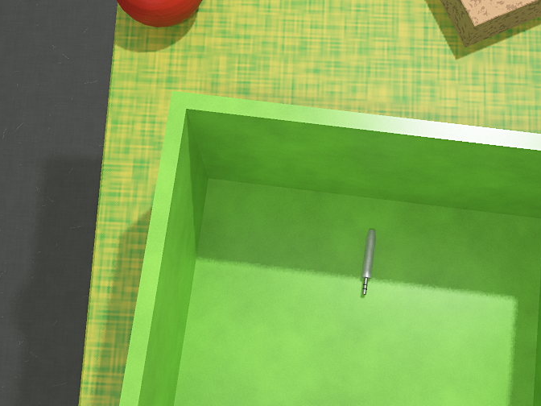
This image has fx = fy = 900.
**What's the camera depth reading for the spot at (375, 234)? Reply in plain English.**
I'd say 73.2 cm.

**The plug located at (368, 258) is how far from the camera? Reply in plain English.**
About 72.5 cm from the camera.

**Depth-wise, the spot at (153, 376) or the spot at (197, 192): which comes first? Reply in plain English.**
The spot at (153, 376) is closest.

**I want to know how far the plug located at (368, 258) is from the spot at (540, 194). Reply in plain English.**
They're about 14.3 cm apart.

**What distance separates the spot at (540, 194) from the camera? Reply in plain English.**
About 67.3 cm from the camera.

**Need depth of the spot at (212, 176) from the camera. Reply in plain English.**
The spot at (212, 176) sits about 74.4 cm away.

